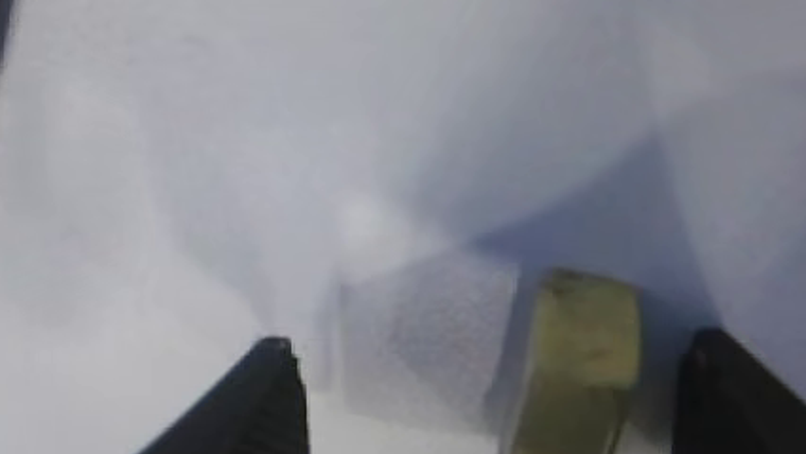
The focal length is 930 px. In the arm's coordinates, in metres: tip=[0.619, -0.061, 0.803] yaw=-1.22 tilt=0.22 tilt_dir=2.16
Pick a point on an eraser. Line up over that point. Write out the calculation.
Eraser: at (562, 432)
Going straight down, the gripper lands at: (492, 343)
Error right in the image ≈ 0.012 m
Error up in the image ≈ 0.005 m (as if seen from straight overhead; perspective puts the point's pixel below the landing spot)
Image right, in the arm's axes = (cos(yaw), sin(yaw)) = (cos(-1.22), sin(-1.22)) = (0.344, -0.939)
Image up, in the arm's axes = (-sin(yaw), cos(yaw)) = (0.939, 0.344)
Move = error right × image right + error up × image up = 0.012 × (0.344, -0.939) + 0.005 × (0.939, 0.344) = (0.009, -0.010) m
Target = tip + move = (0.619, -0.061) + (0.009, -0.010) = (0.628, -0.071) m
Length of the move = √(0.009² + (-0.010)²) = 0.013 m
Lined up before moving (within 0.02 m)? 0.013 < 0.02, so yes
